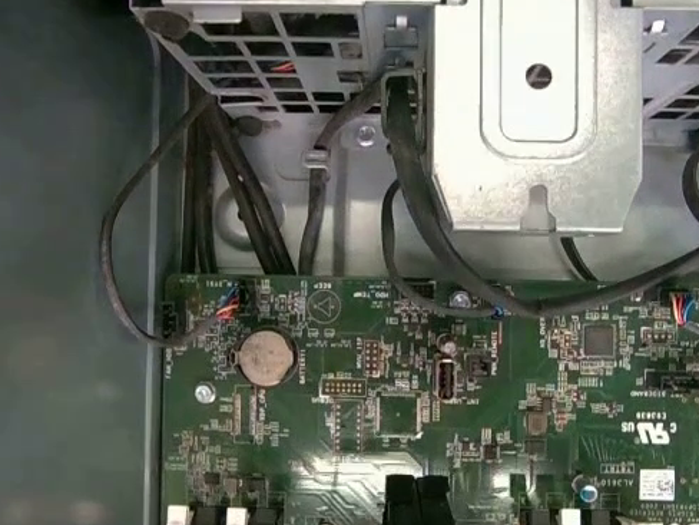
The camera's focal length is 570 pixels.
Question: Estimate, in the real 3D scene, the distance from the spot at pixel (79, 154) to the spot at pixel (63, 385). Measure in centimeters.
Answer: 6.4

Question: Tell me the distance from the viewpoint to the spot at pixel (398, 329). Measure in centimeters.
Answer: 21.0

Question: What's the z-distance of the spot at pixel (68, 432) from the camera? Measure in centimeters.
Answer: 15.9

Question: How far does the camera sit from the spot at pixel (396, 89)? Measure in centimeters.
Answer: 15.3

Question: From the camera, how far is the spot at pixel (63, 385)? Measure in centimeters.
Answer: 15.7

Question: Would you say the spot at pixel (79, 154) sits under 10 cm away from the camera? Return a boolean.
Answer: false

